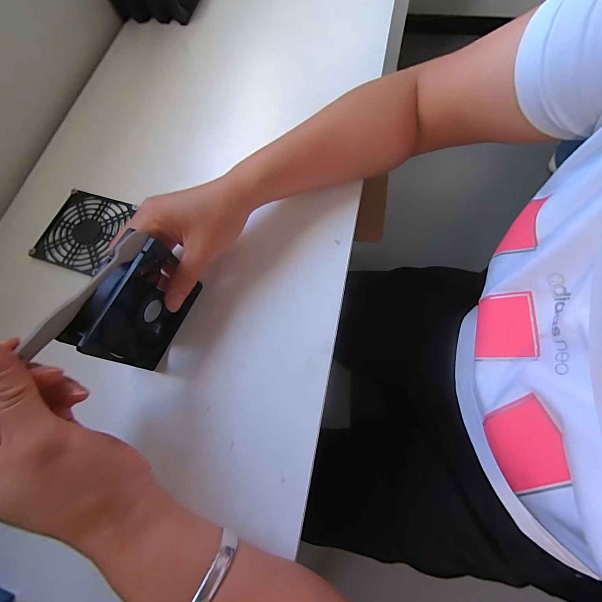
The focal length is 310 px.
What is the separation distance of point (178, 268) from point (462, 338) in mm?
353

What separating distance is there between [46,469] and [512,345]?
0.318 m

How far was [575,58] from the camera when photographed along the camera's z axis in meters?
0.196

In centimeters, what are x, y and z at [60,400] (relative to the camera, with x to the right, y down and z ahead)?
(-14.1, 5.8, 18.1)

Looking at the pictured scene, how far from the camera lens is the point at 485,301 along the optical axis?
0.877 feet

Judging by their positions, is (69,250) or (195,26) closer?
(69,250)

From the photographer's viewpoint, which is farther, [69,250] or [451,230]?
[451,230]

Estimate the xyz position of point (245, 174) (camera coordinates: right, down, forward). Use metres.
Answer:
(-0.047, -0.106, 0.259)

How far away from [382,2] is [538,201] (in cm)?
41.4

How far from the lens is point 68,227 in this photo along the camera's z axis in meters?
0.339

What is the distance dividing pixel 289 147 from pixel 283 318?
0.155m

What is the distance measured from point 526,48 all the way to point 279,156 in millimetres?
194

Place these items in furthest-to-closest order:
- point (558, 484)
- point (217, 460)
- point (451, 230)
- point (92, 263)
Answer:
point (451, 230) > point (92, 263) > point (217, 460) > point (558, 484)

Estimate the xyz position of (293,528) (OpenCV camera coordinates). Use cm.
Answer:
(-0.5, 16.7, 22.7)

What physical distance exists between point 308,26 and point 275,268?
0.389 metres

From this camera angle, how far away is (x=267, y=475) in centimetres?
24.7

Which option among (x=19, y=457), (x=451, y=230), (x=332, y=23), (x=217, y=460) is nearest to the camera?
(x=19, y=457)

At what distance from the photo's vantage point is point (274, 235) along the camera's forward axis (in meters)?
0.318

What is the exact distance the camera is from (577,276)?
8.62 inches

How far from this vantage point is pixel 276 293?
30.4cm

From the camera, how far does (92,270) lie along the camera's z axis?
0.318 meters

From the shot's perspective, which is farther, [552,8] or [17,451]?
[552,8]

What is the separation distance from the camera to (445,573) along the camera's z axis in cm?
39.7
